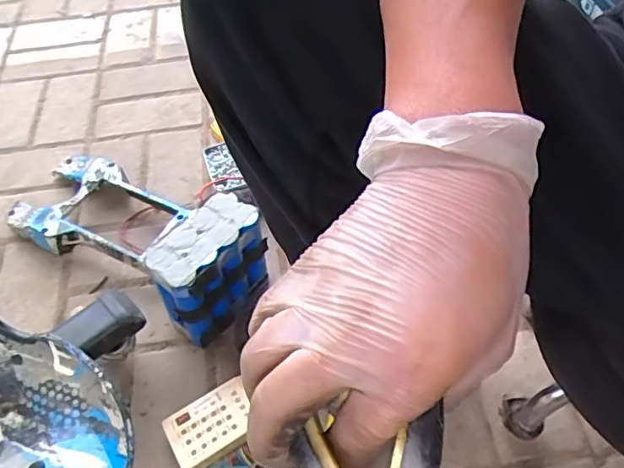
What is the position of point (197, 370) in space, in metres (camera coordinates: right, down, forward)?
(-0.137, 0.162, 0.655)

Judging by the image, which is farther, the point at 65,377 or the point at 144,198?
the point at 144,198

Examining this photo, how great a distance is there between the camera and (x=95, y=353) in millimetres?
555

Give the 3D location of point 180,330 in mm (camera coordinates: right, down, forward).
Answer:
(-163, 120, 680)

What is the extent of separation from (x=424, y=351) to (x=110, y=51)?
3.254ft

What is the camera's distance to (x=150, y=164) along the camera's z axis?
0.856 m

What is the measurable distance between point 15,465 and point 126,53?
774 millimetres

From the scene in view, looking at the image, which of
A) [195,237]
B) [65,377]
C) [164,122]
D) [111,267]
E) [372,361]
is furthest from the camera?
[164,122]

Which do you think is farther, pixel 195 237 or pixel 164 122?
pixel 164 122

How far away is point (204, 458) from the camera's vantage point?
1.816ft

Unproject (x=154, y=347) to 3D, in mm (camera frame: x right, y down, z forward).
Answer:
(-195, 140, 677)

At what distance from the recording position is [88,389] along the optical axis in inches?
18.48

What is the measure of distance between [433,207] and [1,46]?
108.7 cm

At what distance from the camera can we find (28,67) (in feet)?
3.220

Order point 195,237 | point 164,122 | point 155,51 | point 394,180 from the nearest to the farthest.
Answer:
1. point 394,180
2. point 195,237
3. point 164,122
4. point 155,51

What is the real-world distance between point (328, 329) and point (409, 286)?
0.108 feet

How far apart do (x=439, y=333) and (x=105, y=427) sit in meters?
0.365

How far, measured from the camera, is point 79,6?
3.523 feet

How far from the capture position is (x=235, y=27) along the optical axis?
334mm

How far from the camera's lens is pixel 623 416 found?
41.7cm

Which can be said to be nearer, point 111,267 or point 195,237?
point 195,237

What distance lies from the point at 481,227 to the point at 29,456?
0.423m

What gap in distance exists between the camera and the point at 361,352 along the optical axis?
0.626 feet
